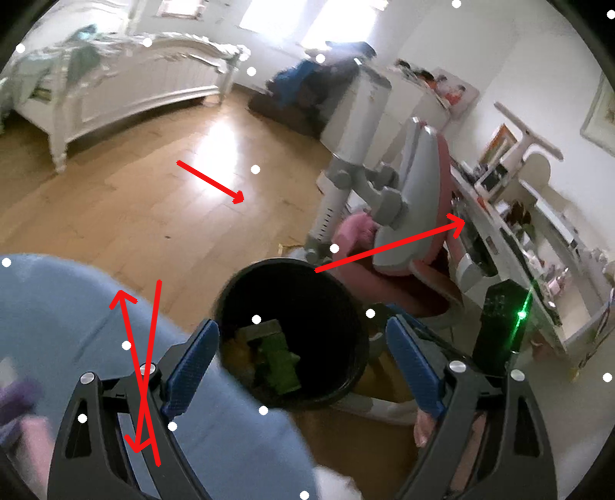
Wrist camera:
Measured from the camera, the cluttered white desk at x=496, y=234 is 30.4 cm away.
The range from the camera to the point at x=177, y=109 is 160.7 cm.
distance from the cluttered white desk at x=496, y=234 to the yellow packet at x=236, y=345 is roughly 58.4 cm
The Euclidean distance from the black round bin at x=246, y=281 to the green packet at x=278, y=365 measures 24.9 cm.
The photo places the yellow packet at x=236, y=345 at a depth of 51.1 cm.
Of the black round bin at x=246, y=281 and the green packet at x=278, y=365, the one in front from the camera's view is the black round bin.
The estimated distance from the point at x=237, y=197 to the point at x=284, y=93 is 159.1 cm.
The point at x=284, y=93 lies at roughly 201.3 cm from the camera.
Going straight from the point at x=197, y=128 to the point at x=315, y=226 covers 145.5 cm.
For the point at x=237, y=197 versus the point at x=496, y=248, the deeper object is the point at x=237, y=197.
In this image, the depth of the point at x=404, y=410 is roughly 69.4 cm.
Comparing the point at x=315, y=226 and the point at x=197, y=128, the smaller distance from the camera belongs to the point at x=315, y=226.
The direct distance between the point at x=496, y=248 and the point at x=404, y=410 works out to 71.4 cm.
